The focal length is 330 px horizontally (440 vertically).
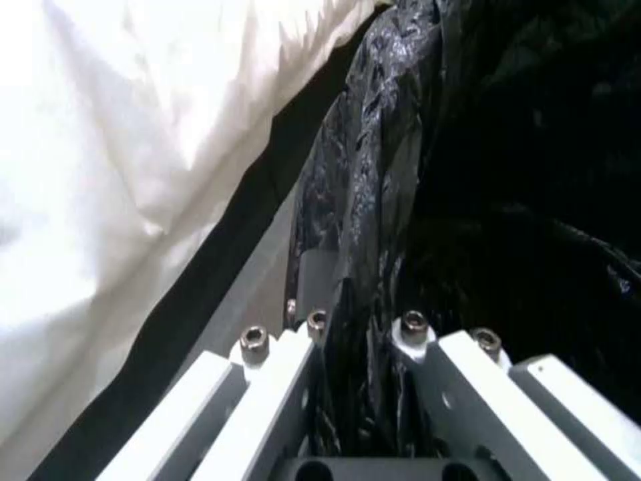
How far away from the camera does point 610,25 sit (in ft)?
0.447

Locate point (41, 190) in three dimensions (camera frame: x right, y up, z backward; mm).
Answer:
(-181, 26, -209)

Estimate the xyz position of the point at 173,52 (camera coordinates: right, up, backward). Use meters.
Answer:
(-0.137, 0.132, -0.298)

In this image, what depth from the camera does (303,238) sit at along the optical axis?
0.139 m

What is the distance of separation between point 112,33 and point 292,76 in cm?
26.6

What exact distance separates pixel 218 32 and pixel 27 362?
27.1 cm

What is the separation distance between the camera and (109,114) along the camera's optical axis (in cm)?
25.0

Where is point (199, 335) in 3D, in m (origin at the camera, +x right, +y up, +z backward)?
(-0.149, -0.083, -0.398)

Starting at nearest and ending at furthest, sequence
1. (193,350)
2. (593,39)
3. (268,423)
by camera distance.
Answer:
(268,423)
(593,39)
(193,350)

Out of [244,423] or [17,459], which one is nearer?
[244,423]

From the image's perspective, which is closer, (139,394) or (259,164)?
(139,394)

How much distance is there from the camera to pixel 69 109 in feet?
0.742

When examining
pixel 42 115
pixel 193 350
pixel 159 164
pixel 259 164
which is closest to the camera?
pixel 42 115

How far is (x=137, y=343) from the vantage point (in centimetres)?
32.2

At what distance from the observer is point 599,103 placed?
153mm

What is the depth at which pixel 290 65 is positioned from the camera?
45.6 centimetres

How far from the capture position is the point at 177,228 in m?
0.320

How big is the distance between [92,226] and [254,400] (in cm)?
22.5

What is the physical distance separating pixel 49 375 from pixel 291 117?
1.444 feet

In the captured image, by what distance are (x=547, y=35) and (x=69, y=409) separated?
0.340m

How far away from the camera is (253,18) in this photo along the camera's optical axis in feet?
1.245

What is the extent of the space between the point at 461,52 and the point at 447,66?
1.0 centimetres

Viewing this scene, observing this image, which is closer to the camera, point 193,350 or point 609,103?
point 609,103
